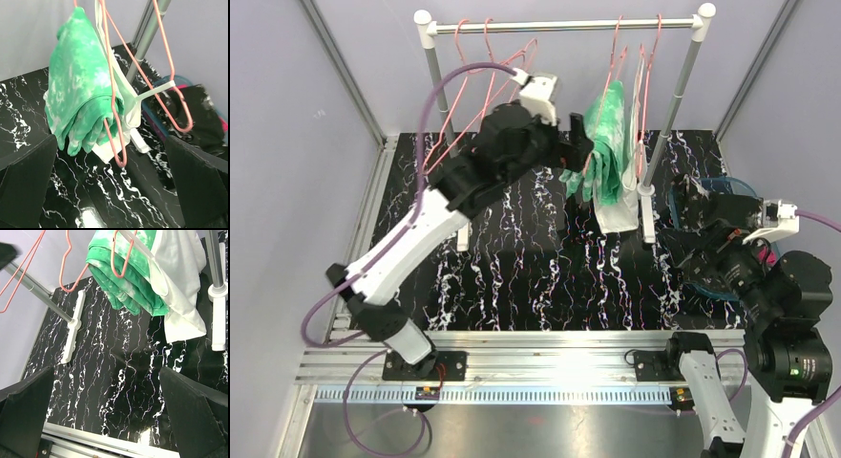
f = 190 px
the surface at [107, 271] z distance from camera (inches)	14.8
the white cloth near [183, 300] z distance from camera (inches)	16.7
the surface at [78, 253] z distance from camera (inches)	32.6
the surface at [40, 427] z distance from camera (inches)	4.6
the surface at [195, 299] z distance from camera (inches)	21.9
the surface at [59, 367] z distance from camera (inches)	29.8
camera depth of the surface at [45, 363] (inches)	32.2
